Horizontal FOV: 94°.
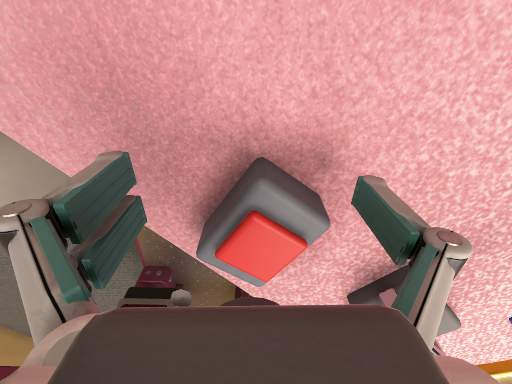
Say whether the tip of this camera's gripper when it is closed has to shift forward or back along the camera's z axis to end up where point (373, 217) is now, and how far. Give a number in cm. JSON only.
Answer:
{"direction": "back", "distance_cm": 1.9}

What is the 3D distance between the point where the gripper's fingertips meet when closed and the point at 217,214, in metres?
0.05

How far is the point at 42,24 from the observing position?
12.2 cm

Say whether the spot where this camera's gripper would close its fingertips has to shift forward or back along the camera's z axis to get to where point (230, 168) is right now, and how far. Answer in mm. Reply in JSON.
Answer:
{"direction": "forward", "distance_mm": 32}

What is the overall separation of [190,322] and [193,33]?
0.467ft

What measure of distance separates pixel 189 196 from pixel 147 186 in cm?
3.1

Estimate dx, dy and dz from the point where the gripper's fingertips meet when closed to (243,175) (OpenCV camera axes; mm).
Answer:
(-4, -10, 31)

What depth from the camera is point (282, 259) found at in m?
0.15

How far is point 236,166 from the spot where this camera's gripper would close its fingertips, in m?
0.04

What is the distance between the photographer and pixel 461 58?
0.13m

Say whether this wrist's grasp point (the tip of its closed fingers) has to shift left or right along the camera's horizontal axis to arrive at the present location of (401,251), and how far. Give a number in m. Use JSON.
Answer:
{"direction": "right", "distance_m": 0.063}

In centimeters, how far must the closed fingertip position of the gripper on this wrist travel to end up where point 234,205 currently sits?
1.8

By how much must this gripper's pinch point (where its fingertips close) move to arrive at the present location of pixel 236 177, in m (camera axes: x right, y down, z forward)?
(-0.010, -0.009, 0.036)

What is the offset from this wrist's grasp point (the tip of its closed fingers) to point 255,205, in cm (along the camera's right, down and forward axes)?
(0.4, 0.9, 0.7)

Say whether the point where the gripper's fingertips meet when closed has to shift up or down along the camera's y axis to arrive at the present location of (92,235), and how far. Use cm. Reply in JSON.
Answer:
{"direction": "down", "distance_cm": 2.0}

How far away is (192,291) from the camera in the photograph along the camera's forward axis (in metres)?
1.05

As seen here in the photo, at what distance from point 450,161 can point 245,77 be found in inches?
5.83

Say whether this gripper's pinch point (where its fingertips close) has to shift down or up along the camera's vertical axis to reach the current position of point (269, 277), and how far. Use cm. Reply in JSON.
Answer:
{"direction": "down", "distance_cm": 6.0}

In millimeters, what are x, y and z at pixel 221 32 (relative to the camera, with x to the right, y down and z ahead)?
(-18, -83, 124)

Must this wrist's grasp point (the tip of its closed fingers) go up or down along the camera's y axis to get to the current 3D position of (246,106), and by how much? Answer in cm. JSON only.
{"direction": "up", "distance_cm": 5.0}
